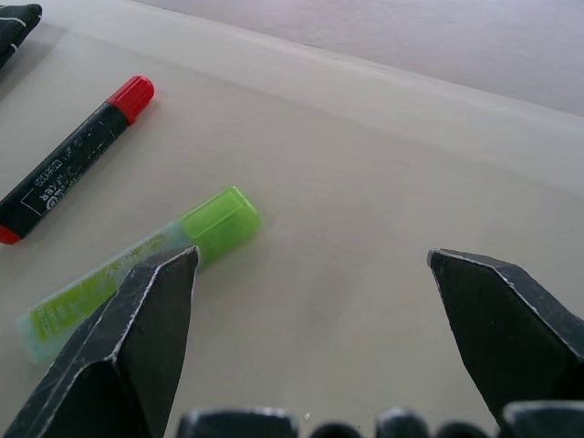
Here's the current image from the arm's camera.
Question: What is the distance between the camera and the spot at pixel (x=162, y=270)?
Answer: 0.076 m.

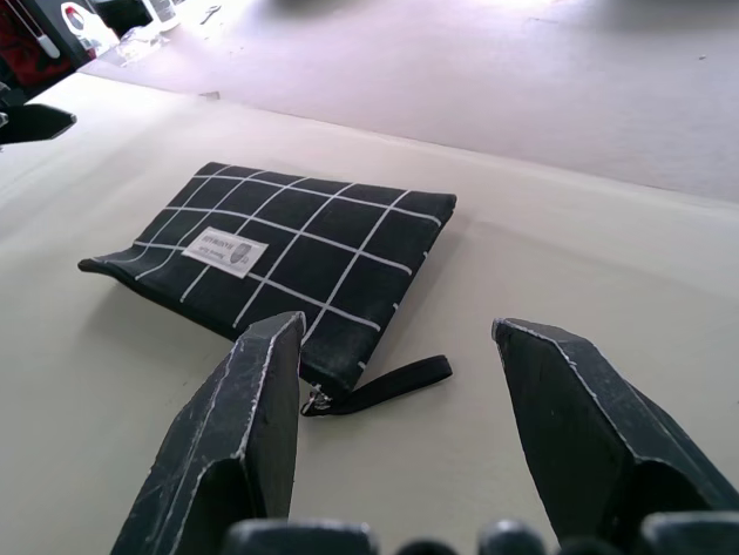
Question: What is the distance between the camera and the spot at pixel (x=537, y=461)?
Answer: 0.081 m.

